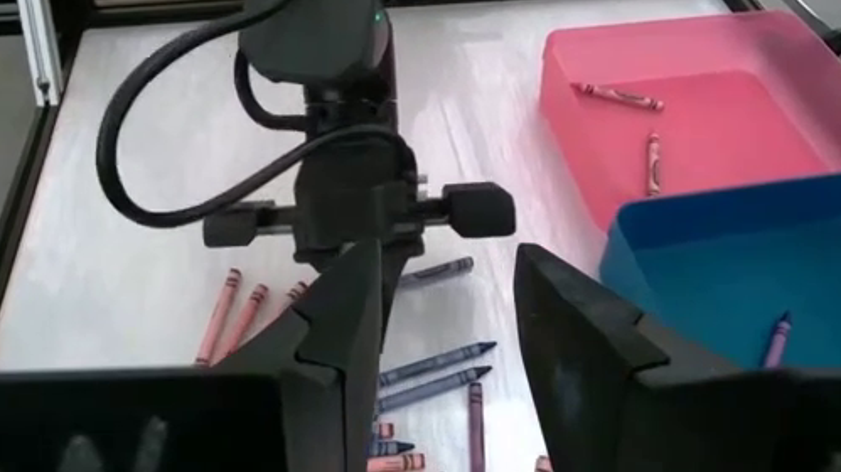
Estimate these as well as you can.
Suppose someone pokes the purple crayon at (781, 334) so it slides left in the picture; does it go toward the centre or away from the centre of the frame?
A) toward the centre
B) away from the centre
A) toward the centre
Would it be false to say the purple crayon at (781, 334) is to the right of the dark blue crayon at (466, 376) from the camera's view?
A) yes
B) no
B) no
